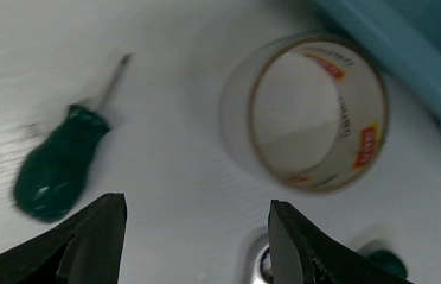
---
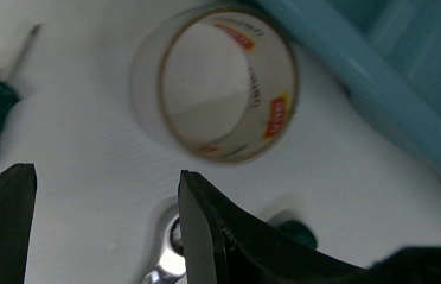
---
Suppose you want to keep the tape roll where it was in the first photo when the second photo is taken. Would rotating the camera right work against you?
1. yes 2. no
1. yes

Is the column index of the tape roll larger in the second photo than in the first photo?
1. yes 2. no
2. no

